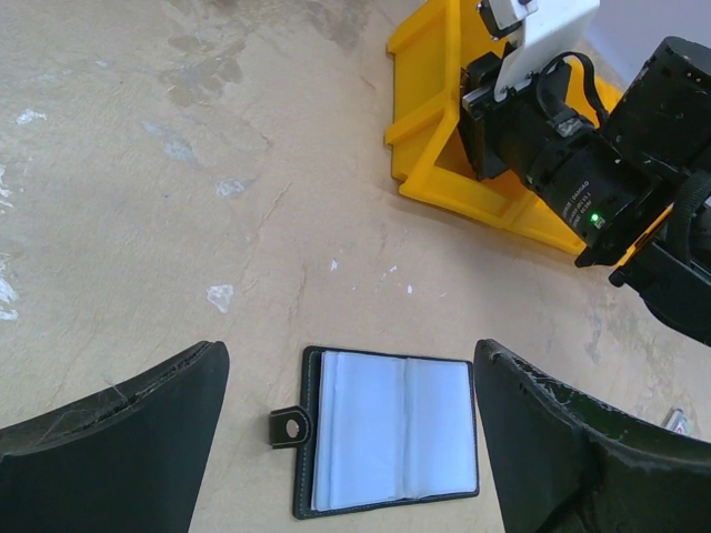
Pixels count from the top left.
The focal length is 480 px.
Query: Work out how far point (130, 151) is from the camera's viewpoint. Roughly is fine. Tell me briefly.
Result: 27 centimeters, roughly.
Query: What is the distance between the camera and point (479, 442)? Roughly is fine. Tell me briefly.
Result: About 38 centimeters.
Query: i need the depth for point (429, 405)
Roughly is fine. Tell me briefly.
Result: Maybe 35 centimeters.
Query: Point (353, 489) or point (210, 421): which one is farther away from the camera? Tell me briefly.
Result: Point (353, 489) is further.
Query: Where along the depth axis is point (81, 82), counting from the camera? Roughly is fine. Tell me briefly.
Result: It's about 27 centimeters away.
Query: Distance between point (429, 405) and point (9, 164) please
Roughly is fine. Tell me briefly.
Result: Close to 29 centimeters.
